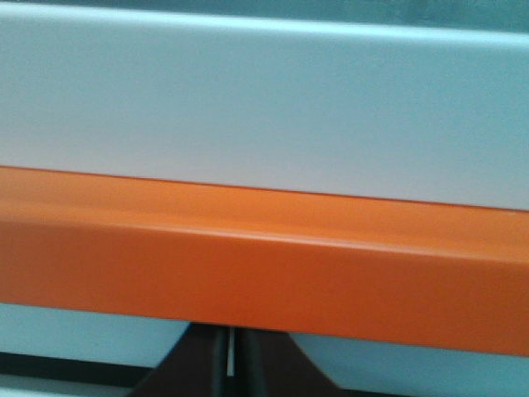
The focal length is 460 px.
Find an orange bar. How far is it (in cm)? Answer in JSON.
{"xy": [360, 268], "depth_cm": 8.7}
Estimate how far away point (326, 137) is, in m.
0.095
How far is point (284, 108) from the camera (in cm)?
9.3
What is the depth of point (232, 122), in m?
0.095
